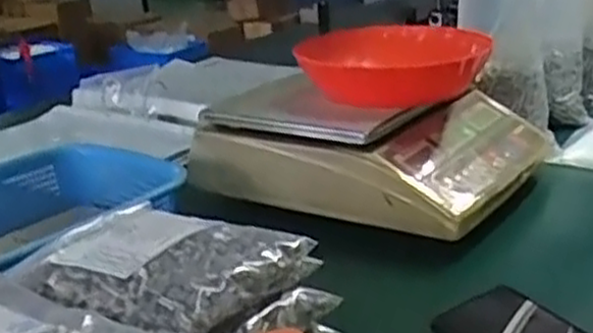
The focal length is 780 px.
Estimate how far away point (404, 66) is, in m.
0.848
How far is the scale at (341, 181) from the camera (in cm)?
88.3
